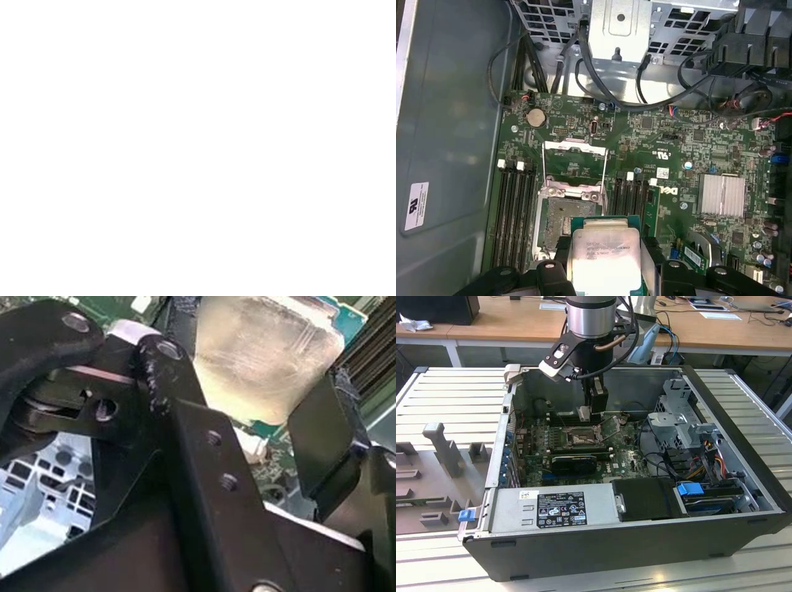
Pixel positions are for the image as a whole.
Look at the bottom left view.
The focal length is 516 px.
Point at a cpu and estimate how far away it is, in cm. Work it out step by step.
Pixel: (267, 344)
Edges: (196, 307), (319, 378)
Apparent size = √((319 - 196)² + (378 - 307)²) = 142 px
True size ≈ 4.1 cm
Distance = focal length · true size / apparent size = 516 · 4.1 / 142 = 14.9 cm
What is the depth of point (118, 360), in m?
0.111
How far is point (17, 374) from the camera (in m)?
0.084
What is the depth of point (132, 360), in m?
0.112
